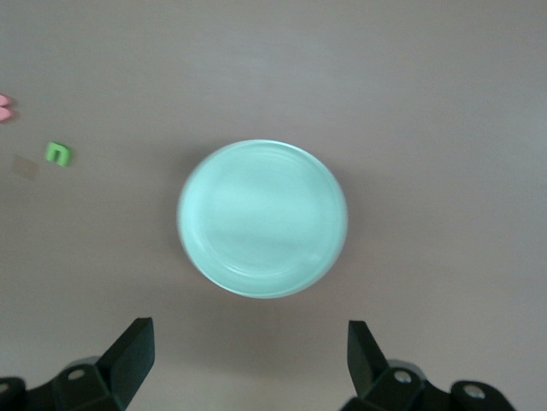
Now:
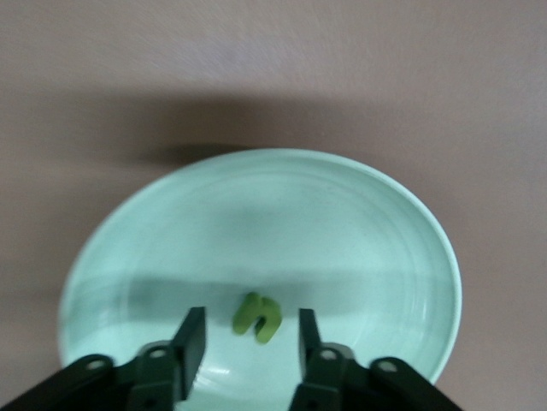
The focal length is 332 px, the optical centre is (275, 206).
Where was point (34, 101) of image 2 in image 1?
[185, 113]
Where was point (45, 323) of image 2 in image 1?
[165, 206]
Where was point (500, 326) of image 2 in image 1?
[375, 244]
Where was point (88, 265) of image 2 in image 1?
[195, 175]
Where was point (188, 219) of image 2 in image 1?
[234, 166]
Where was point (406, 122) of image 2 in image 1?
[327, 137]
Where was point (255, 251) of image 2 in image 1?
[259, 184]
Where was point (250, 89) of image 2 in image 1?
[265, 117]
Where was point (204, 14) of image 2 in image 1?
[251, 89]
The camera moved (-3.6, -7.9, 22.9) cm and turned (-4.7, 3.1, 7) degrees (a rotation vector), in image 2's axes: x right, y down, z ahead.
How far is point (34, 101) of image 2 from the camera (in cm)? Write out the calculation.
In image 1: (185, 113)
Lens distortion: small
Without the rotation = (185, 113) rotated by (4.7, -3.1, -7) degrees = (150, 94)
Parallax in x = 150 − 34 = 116 px
Pixels from centre = 150 − 275 = -125 px
Depth = (focal length × move right − pixels from centre × move ahead) ÷ parallax = (332 × (-3.6) − (-125) × 22.9) ÷ 116 = (-1195.2 − (-2862.5)) ÷ 116 = 1667.3 ÷ 116 = 14.4 cm
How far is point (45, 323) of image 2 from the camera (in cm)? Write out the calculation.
In image 1: (165, 206)
Lens distortion: small
Without the rotation = (165, 206) rotated by (4.7, -3.1, -7) degrees = (144, 193)
Parallax in y = 193 − 323 = -130 px
Pixels from centre = 193 − 206 = -13 px
Depth = (focal length × move down − pixels from centre × move ahead) ÷ parallax = (332 × (-7.9) − (-13) × 22.9) ÷ (-130) = (-2622.8 − (-297.7)) ÷ (-130) = -2325.1 ÷ (-130) = 17.9 cm
